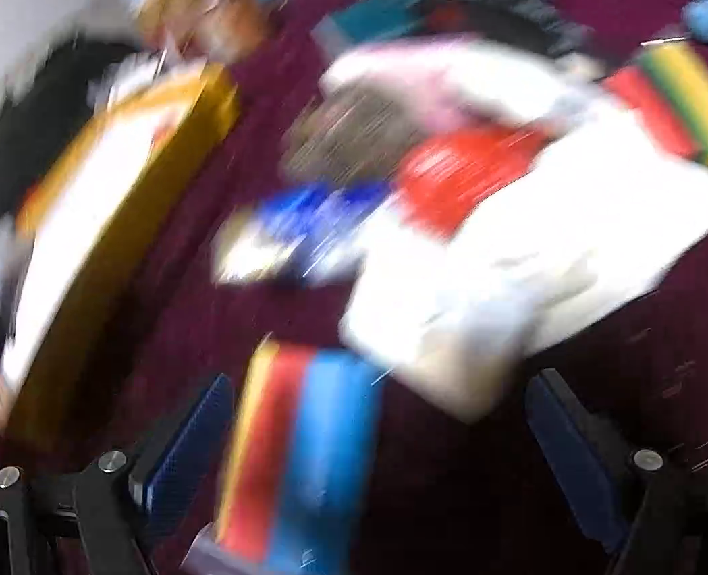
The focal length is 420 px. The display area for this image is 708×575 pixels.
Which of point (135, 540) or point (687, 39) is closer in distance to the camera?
point (135, 540)

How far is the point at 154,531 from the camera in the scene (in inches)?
2.63

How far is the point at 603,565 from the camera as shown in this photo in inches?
3.66

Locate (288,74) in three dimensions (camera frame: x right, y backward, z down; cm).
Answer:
(-6.1, -33.4, -18.9)

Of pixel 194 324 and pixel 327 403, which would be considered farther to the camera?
pixel 194 324

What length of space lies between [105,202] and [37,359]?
0.179m

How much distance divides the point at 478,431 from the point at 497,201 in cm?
8.2

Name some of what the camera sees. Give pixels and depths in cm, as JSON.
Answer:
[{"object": "striped cloth pack", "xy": [302, 466], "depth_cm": 13.3}]

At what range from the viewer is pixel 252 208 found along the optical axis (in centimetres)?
24.5

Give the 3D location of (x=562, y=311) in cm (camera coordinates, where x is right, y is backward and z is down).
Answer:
(6.9, -12.6, 0.9)

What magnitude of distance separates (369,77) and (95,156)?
374 millimetres

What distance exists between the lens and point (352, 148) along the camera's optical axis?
0.585 ft

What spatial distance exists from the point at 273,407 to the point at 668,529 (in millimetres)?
132

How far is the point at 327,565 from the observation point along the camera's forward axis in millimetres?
116

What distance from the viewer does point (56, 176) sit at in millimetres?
370

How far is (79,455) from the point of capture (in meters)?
0.195

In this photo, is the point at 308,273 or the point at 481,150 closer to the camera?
the point at 481,150

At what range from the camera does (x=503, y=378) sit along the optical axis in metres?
0.121
